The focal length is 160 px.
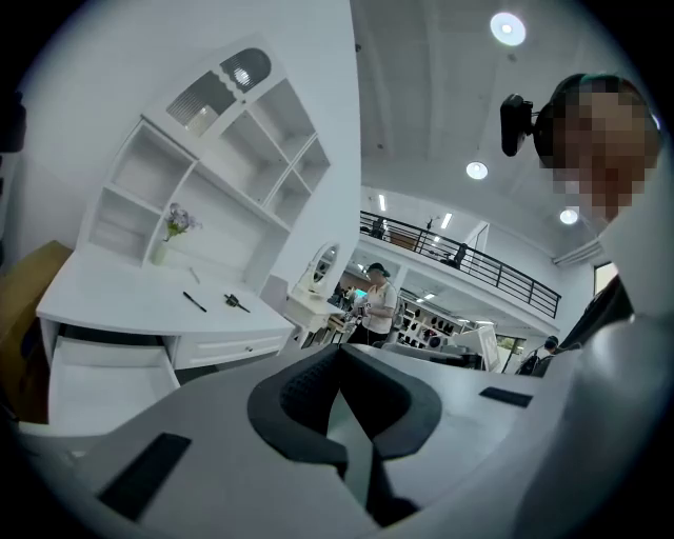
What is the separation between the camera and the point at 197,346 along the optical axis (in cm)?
39.6

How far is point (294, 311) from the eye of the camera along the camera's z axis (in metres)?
1.661

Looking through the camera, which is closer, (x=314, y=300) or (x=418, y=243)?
(x=314, y=300)

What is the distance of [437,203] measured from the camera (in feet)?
14.420

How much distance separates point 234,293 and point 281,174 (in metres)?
0.776

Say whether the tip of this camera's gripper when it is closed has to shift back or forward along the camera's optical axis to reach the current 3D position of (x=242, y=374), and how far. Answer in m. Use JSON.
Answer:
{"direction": "back", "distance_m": 0.048}

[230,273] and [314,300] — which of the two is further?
[314,300]

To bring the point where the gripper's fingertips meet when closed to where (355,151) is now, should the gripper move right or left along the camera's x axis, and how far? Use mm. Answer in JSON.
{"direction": "right", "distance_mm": 214}

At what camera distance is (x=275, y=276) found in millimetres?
1485

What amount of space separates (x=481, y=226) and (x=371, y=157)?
14.738ft

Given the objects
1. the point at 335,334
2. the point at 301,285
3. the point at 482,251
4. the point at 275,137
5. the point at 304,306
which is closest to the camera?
the point at 275,137

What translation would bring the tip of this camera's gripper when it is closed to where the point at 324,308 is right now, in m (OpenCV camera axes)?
(-0.175, 0.449, 1.839)

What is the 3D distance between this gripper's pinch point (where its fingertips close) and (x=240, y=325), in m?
0.666

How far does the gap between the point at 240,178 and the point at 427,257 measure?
483.4 centimetres

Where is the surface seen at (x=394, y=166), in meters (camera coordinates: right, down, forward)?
(1.825, -3.332, 4.499)

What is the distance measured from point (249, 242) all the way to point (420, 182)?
17.136ft

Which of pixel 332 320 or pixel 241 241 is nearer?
pixel 241 241

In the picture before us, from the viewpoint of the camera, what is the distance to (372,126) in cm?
381.8

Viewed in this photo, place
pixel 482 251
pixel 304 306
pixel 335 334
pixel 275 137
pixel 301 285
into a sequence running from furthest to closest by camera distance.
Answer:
pixel 482 251
pixel 335 334
pixel 301 285
pixel 304 306
pixel 275 137

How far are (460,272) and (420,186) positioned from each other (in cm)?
289.0

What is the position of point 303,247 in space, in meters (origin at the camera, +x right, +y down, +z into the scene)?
(-0.381, -0.234, 1.725)

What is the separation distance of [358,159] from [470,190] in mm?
4129

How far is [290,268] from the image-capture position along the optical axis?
1656 mm

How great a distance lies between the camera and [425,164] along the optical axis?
4.006m

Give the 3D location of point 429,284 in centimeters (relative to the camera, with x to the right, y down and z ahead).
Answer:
(304.8, 53.1, 490.1)

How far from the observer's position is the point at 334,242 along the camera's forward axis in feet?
7.169

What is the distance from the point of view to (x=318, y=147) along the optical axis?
1007 millimetres
